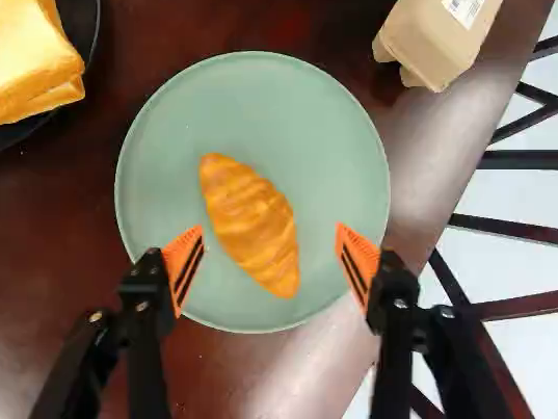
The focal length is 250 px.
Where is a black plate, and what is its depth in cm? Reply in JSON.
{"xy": [90, 15], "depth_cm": 20.0}
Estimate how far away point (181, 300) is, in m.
0.152
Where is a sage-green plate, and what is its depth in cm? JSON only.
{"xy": [162, 143], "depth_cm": 21.1}
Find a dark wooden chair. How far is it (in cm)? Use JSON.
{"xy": [540, 159], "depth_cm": 46.1}
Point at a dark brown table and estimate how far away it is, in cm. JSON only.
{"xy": [22, 233], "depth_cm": 19.3}
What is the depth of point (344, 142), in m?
0.254
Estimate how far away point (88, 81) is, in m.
0.210
